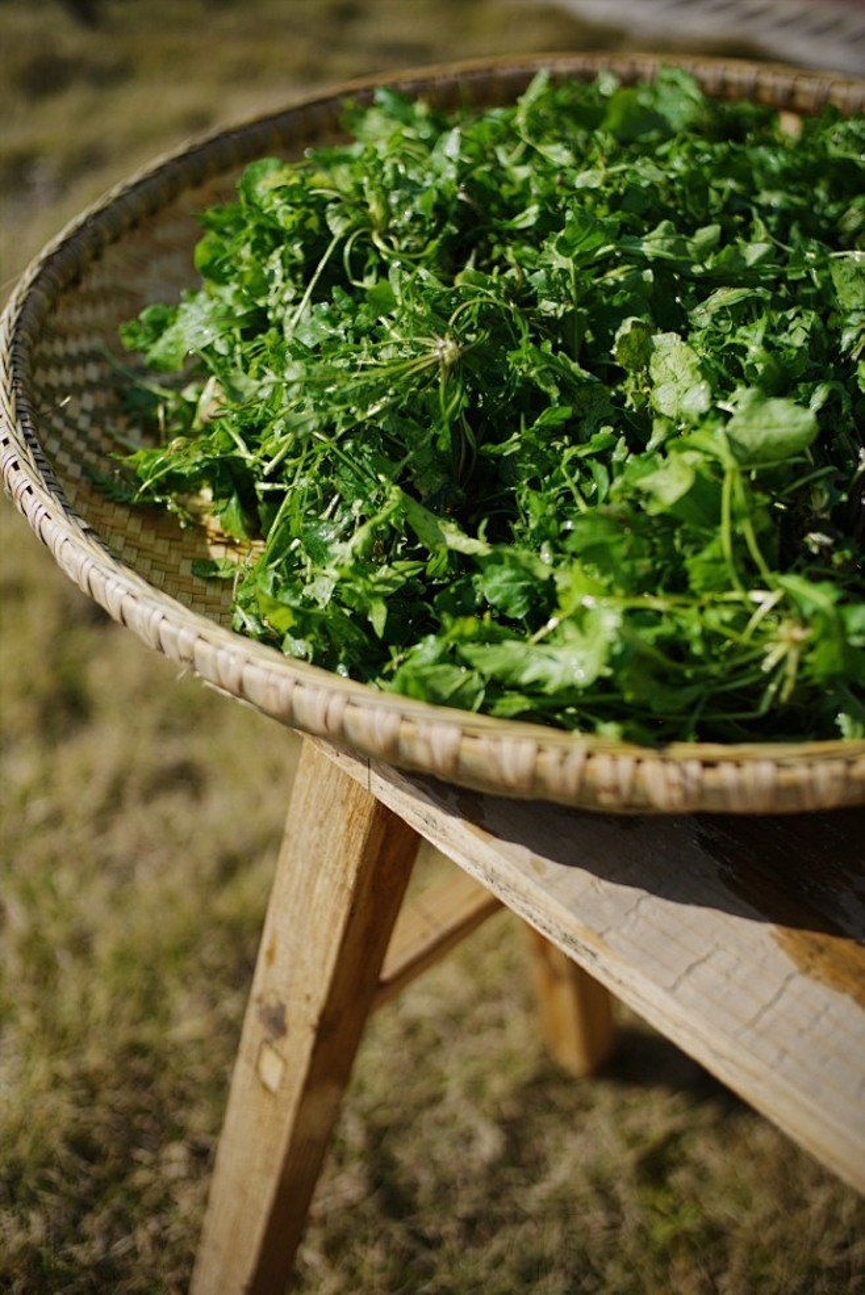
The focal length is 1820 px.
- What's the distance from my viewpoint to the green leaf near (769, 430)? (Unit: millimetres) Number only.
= 808
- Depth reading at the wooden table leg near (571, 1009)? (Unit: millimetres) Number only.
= 1356
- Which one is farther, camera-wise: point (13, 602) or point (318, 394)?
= point (13, 602)
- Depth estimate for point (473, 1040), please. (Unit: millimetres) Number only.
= 1427
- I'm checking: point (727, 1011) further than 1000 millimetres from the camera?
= no
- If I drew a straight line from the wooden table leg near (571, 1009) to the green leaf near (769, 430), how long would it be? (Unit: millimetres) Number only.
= 660
